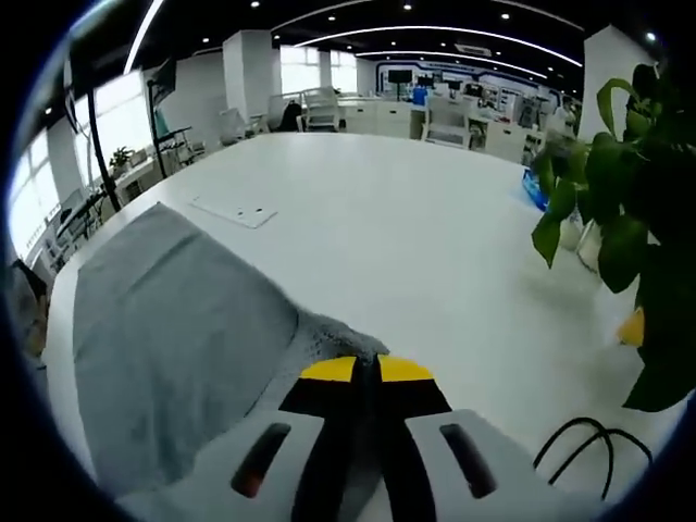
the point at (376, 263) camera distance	24.3 cm
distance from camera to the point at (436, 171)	45.6 cm
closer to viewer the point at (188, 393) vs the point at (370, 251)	the point at (188, 393)
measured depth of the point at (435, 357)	16.0 cm
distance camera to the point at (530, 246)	25.9 cm
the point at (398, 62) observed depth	495.9 cm
